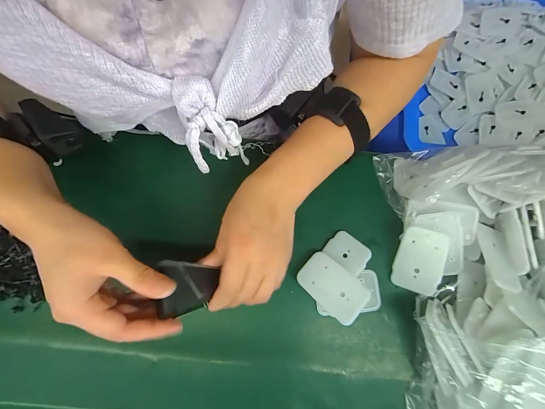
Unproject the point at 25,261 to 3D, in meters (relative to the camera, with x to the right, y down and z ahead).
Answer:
(-0.257, 0.059, 0.263)

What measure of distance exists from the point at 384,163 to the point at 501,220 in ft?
0.437

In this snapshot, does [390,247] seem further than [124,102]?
Yes

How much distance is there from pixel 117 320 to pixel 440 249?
0.302 metres

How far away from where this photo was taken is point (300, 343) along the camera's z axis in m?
0.271

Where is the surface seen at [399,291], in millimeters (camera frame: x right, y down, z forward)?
(136, 93, 270)

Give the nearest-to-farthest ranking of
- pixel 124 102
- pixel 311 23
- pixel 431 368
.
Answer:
pixel 311 23 < pixel 124 102 < pixel 431 368

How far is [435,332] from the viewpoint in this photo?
23.0 centimetres

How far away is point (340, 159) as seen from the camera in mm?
250

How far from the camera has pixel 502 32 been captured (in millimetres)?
435

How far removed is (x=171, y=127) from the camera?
21.9cm

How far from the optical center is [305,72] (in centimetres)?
17.3

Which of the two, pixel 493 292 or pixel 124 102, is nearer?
pixel 124 102

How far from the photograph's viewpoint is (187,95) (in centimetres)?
15.9

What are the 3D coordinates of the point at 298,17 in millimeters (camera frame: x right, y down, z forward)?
(16, -112, 151)

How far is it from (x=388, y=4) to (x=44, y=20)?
21.8cm

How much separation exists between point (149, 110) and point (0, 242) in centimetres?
23.4

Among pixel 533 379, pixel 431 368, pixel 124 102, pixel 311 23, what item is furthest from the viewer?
pixel 431 368

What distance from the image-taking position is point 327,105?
23.9cm

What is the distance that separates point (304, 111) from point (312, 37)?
10.2 centimetres

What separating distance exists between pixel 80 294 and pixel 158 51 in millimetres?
173

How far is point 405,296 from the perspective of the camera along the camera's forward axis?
10.51 inches

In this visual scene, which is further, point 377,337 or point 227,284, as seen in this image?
point 377,337
